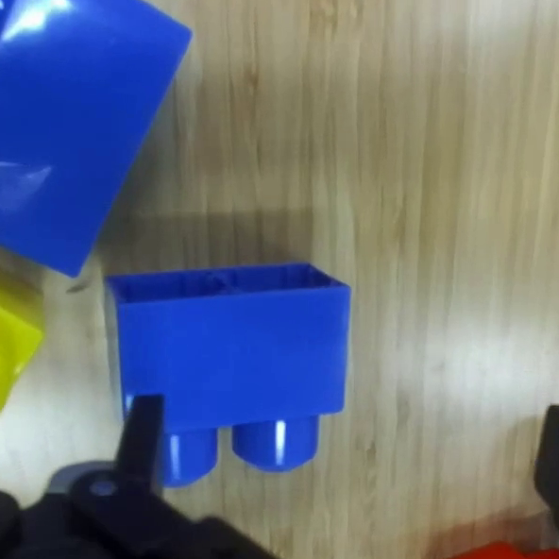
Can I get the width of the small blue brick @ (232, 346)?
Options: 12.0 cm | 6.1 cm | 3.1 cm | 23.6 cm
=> 6.1 cm
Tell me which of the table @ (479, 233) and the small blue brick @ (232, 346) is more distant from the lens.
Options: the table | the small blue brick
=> the table
